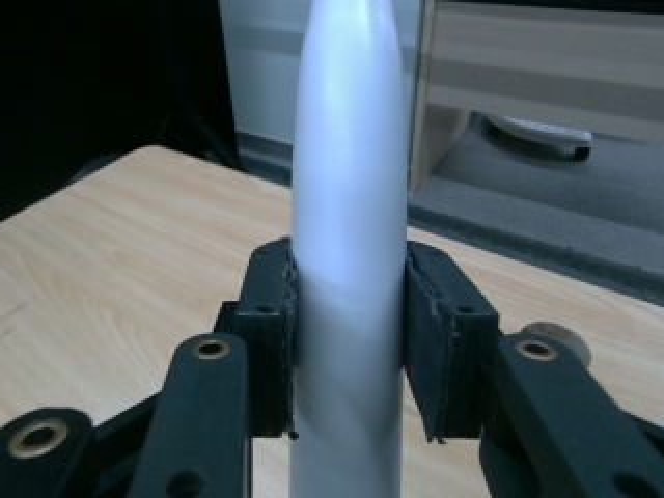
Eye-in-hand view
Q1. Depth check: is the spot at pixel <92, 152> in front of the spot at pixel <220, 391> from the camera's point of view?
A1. no

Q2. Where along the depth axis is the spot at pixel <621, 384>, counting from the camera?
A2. 32 centimeters

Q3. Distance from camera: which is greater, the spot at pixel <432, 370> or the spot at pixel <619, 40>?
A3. the spot at pixel <619, 40>

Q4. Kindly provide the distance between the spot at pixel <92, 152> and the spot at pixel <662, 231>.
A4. 167 centimeters

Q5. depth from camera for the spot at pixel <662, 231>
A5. 137 centimeters

